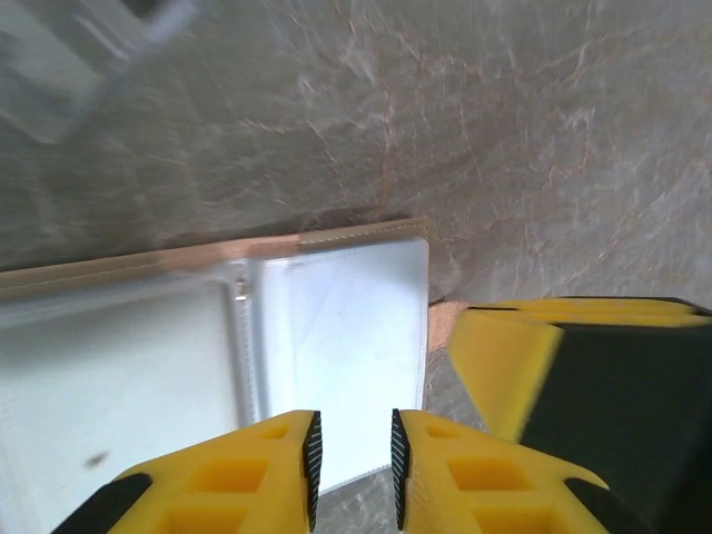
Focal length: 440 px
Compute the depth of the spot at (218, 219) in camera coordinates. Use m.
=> 0.13 m
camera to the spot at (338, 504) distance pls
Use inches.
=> 7 in
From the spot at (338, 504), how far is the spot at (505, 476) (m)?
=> 0.14 m
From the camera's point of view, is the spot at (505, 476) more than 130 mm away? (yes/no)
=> no
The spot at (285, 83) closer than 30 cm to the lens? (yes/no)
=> yes
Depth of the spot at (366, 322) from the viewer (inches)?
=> 6 in
